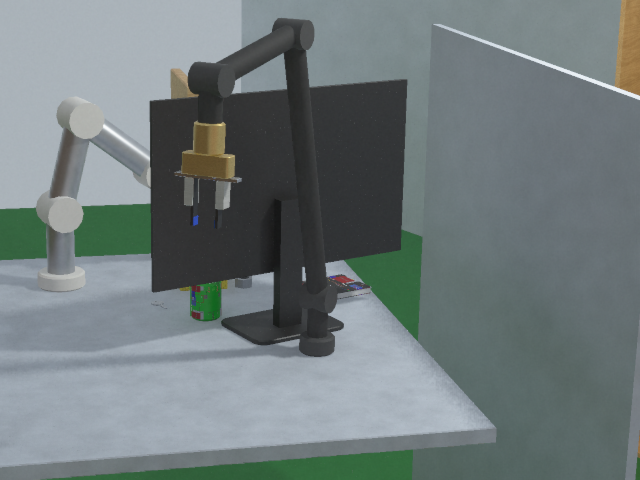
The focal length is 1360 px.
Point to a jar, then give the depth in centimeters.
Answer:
[206, 301], 286.5 centimeters

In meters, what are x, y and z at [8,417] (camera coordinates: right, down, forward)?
(-0.540, 0.308, 2.364)

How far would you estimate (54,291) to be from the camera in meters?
3.051

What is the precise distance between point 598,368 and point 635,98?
1.703 ft

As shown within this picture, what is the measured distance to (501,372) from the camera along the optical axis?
9.935 ft

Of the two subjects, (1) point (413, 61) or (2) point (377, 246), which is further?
(1) point (413, 61)

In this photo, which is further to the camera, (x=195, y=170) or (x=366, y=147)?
(x=366, y=147)

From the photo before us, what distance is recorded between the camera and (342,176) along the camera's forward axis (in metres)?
2.856

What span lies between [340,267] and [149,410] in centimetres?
97.8

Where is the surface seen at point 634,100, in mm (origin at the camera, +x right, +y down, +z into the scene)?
(542, -240, 2352)

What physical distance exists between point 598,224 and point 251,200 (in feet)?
2.266

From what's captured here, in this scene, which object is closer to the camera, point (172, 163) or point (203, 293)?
point (172, 163)

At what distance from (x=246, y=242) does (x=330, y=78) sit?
4963mm

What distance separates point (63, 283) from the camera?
3.046 metres

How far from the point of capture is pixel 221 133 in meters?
2.236

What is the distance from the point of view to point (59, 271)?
3.060m

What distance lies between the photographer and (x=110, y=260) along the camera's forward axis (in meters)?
3.305

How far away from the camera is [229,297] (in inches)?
119.87
